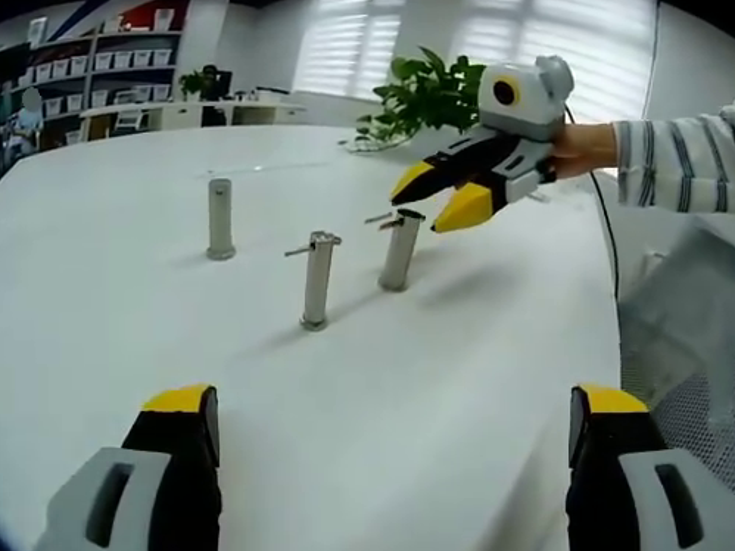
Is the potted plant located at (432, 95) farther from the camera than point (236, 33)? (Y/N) N
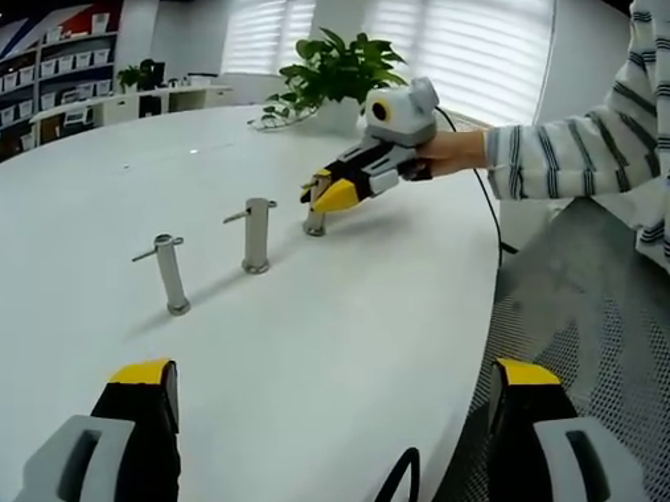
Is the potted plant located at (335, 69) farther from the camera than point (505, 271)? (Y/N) Y
